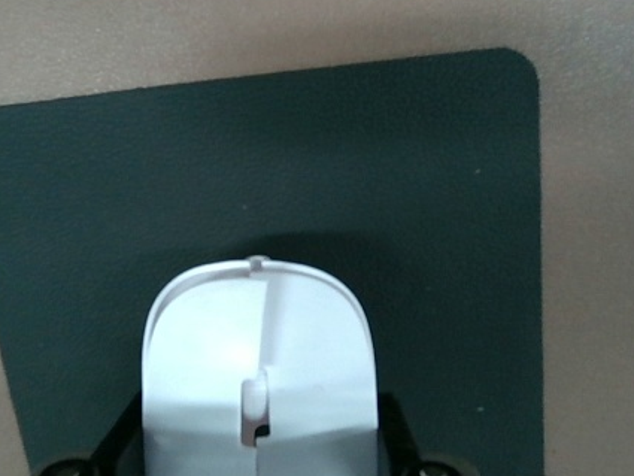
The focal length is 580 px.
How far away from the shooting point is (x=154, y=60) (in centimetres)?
15.5

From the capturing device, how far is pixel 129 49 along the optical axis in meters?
0.154

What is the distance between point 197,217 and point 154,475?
0.225ft

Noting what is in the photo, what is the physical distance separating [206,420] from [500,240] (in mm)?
97

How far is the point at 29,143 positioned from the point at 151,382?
0.078 metres

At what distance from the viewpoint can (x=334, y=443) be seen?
134 mm

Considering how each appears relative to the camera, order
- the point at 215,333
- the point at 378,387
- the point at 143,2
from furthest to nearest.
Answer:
the point at 378,387
the point at 143,2
the point at 215,333

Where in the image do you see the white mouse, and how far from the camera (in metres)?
[260,394], 0.131 metres

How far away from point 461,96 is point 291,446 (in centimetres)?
10.2

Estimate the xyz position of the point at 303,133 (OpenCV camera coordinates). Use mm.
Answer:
(-4, -29, 161)

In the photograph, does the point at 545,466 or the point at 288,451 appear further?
the point at 545,466

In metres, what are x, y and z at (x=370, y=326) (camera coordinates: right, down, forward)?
(0.016, 0.026, 0.175)

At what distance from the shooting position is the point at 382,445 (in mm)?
137

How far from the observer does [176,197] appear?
0.537 ft

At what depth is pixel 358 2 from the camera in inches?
6.07

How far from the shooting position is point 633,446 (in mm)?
192

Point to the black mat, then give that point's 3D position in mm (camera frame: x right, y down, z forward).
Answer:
(269, 188), at (-14, -14, 164)

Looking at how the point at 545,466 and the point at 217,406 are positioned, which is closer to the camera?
the point at 217,406

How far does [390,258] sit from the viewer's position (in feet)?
0.560
